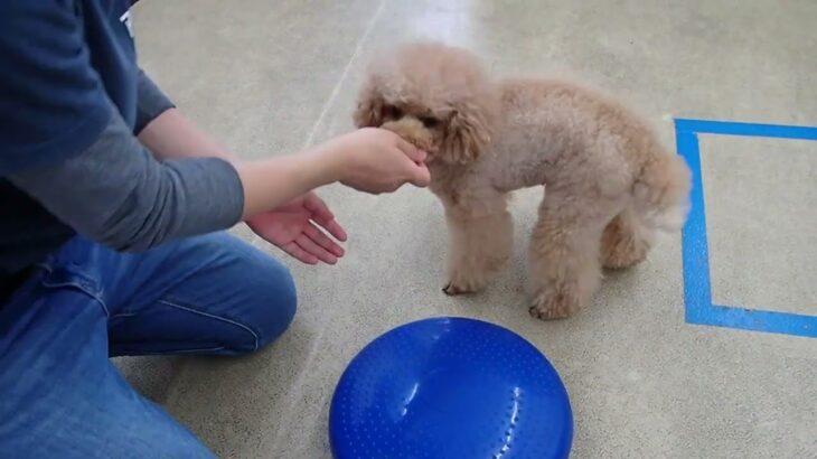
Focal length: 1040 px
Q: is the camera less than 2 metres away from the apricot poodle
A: Yes.
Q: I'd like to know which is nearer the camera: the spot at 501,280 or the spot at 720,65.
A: The spot at 501,280.
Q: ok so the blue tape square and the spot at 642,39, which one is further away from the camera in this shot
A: The spot at 642,39.
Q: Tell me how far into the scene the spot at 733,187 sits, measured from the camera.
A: About 1.78 metres.
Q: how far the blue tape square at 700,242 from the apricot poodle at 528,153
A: About 0.39 metres.
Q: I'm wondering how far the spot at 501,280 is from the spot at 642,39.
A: About 0.76 metres.
